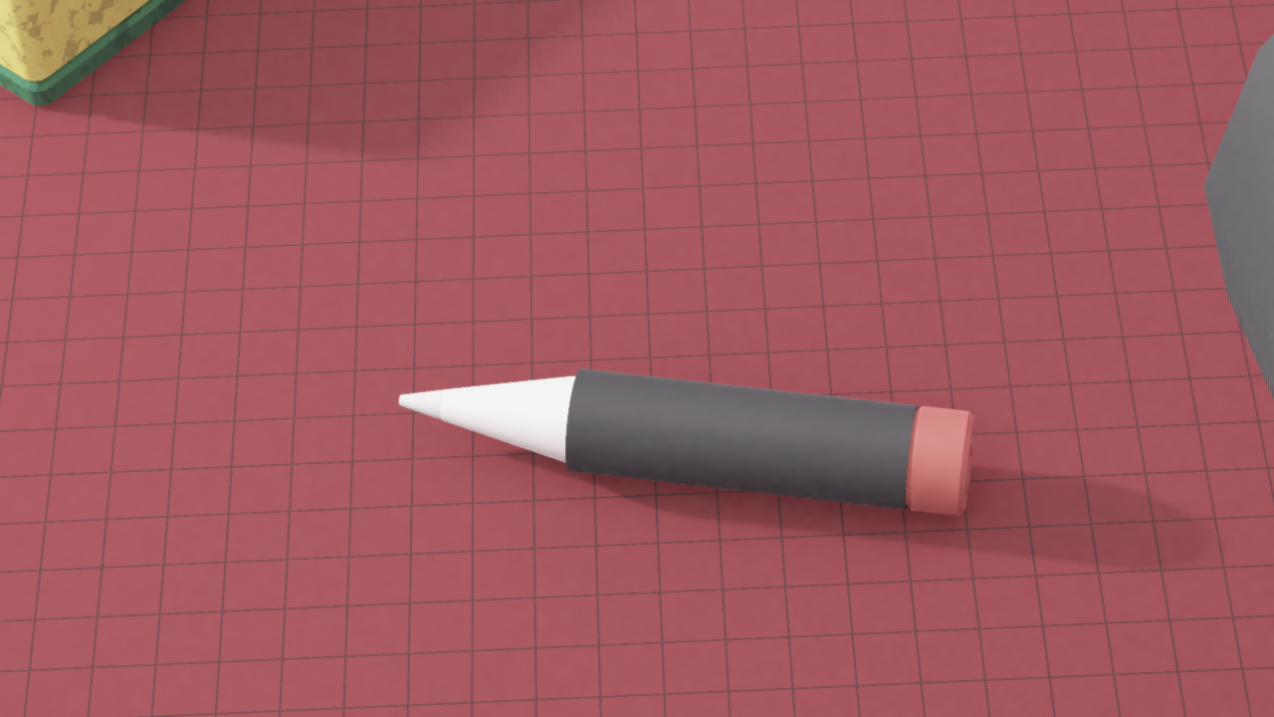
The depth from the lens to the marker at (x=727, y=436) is 608 mm.
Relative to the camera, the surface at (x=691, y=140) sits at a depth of 681 mm.
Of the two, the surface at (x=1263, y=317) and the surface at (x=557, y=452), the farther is the surface at (x=557, y=452).
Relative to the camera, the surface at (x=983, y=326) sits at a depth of 646 mm.
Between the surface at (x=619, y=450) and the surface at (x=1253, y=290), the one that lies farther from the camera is the surface at (x=619, y=450).
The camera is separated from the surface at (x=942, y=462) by 603 mm.
